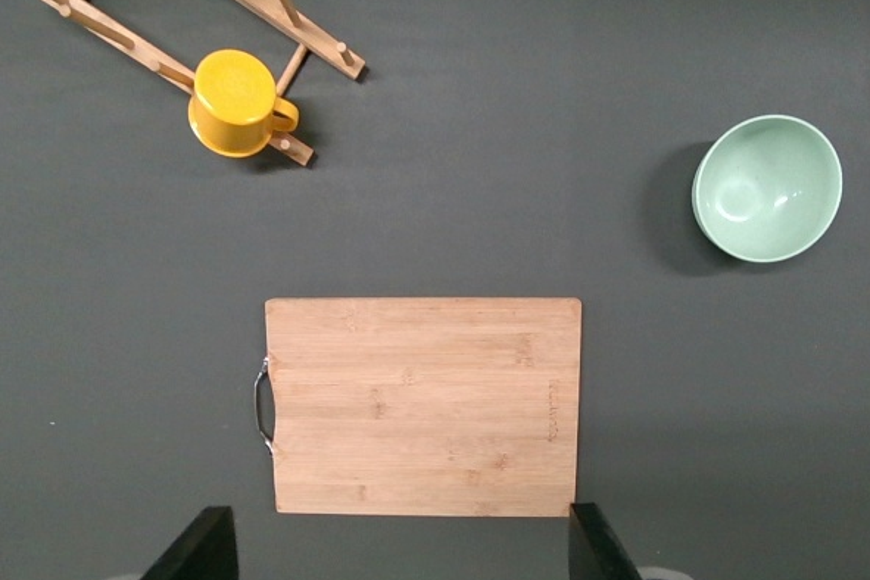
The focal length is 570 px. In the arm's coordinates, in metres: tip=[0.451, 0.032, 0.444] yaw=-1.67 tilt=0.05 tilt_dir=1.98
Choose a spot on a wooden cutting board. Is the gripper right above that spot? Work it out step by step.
Wooden cutting board: at (424, 407)
Going straight down, the gripper lands at: (450, 336)
Error right in the picture ~ -0.030 m
Error up in the picture ~ -0.076 m
Picture right, in the arm's axes = (cos(yaw), sin(yaw)) = (cos(-1.67), sin(-1.67)) = (-0.099, -0.995)
Picture up, in the arm's axes = (-sin(yaw), cos(yaw)) = (0.995, -0.099)
Move = error right * picture right + error up * picture up = -0.030 * (-0.099, -0.995) + (-0.076) * (0.995, -0.099) = (-0.073, 0.037) m
New position = tip + move = (0.451, 0.032) + (-0.073, 0.037) = (0.378, 0.069) m
Length of the move = sqrt((-0.073)**2 + 0.037**2) = 0.082 m
Lined up (within 0.02 m)? 0.082 >= 0.02, so no
